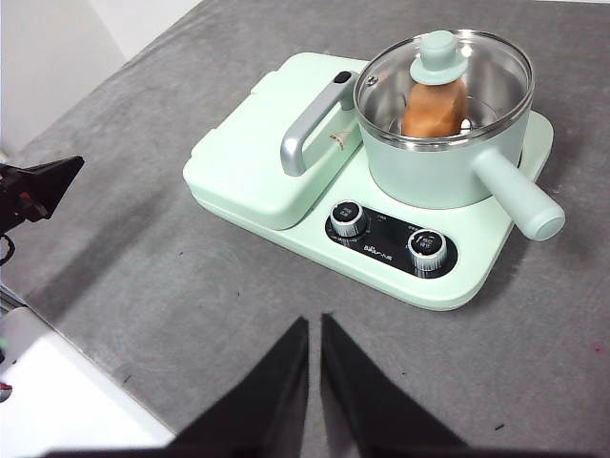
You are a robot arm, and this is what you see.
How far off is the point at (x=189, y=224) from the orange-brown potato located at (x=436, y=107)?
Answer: 0.35m
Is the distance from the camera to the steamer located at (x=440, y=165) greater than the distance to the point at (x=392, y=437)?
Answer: yes
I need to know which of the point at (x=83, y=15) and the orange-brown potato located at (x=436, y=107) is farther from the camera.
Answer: the point at (x=83, y=15)
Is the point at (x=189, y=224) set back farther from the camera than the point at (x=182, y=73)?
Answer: no
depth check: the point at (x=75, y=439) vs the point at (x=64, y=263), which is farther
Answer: the point at (x=64, y=263)
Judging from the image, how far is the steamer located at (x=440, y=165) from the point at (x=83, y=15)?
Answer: 1.46m
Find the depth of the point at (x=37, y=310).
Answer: 0.55m
